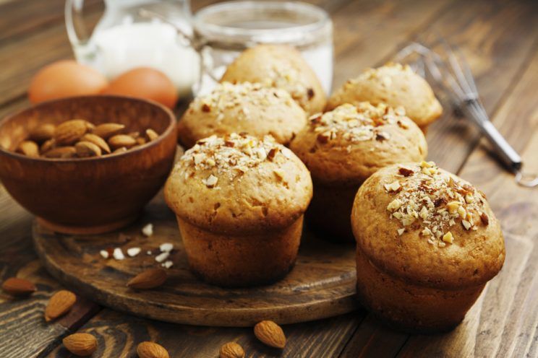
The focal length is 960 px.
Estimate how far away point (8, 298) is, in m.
0.460
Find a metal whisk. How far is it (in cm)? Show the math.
Pixel: (465, 97)
Edges: (419, 42), (534, 185)
Apparent size = √((534 − 419)² + (185 − 42)²) = 184 px
Real size ≈ 12.9 cm
Depth = focal length × real size / apparent size = 960 × 12.9 / 184 = 67.3 cm
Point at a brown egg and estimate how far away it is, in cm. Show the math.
Pixel: (65, 81)
Edges: (30, 86), (105, 77)
Apparent size = √((105 − 30)² + (86 − 77)²) = 76 px
Real size ≈ 4.9 cm
Depth = focal length × real size / apparent size = 960 × 4.9 / 76 = 61.9 cm
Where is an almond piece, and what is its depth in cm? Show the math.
Pixel: (148, 279)
Edges: (127, 285), (166, 274)
Apparent size = √((166 − 127)² + (285 − 274)²) = 41 px
Real size ≈ 1.9 cm
Depth = focal length × real size / apparent size = 960 × 1.9 / 41 = 44.5 cm
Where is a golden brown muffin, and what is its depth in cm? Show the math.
Pixel: (424, 245)
Edges: (413, 163), (432, 330)
Apparent size = √((432 − 413)² + (330 − 163)²) = 168 px
Real size ≈ 7.4 cm
Depth = focal length × real size / apparent size = 960 × 7.4 / 168 = 42.3 cm
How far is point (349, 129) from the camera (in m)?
0.478
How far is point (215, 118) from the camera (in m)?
0.508
